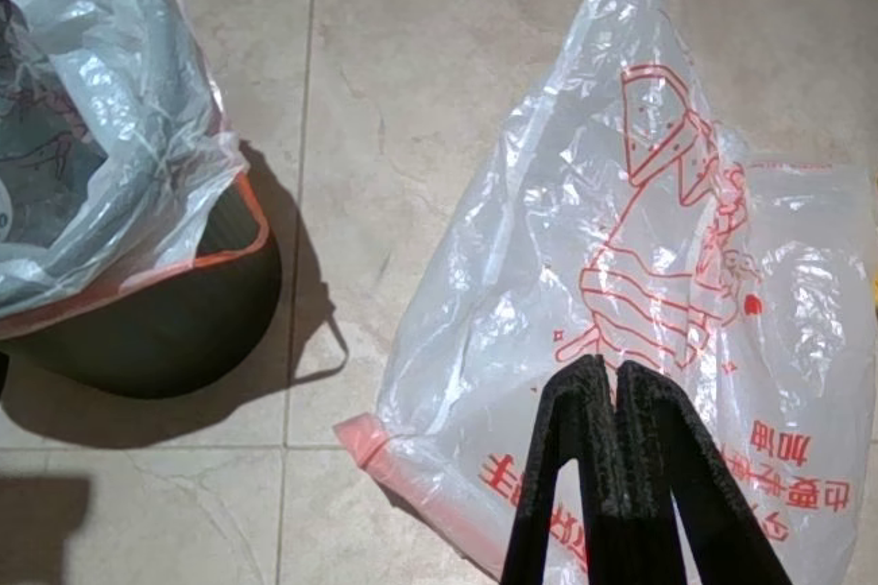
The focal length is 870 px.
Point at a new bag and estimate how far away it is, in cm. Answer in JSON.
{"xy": [649, 328], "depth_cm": 62.4}
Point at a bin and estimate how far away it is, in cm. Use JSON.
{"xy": [150, 328], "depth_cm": 55.4}
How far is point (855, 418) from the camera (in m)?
0.588
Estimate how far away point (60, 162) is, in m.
0.598
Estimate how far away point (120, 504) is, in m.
0.671
